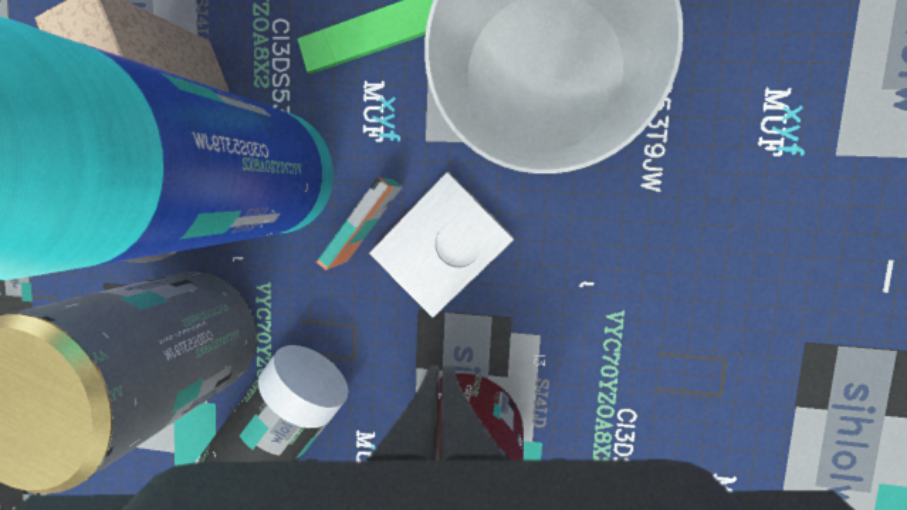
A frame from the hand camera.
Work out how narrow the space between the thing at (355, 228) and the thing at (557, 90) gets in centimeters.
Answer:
About 4 cm.
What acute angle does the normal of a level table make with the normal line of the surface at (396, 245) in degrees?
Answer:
About 0 deg.
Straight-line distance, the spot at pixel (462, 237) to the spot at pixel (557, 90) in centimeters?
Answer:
About 9 cm.
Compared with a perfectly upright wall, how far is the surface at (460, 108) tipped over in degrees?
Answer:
About 15 deg.
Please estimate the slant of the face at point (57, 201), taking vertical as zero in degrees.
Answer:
About 26 deg.
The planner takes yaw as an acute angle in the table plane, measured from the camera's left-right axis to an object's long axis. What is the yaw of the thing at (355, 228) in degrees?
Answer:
About 52 deg.
